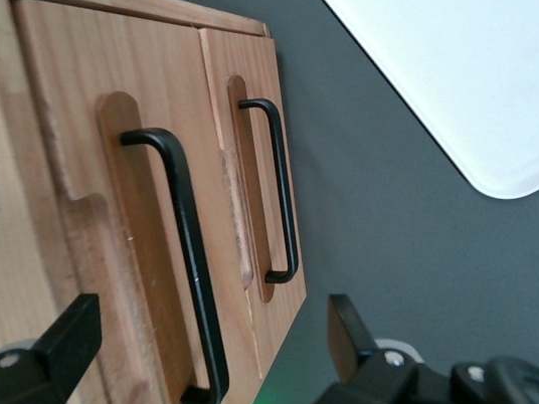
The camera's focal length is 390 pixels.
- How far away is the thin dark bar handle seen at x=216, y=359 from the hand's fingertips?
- 76 millimetres
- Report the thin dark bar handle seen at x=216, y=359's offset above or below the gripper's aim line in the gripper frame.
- 58 millimetres down
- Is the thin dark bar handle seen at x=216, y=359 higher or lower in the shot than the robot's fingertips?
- lower
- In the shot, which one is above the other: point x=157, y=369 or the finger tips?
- the finger tips
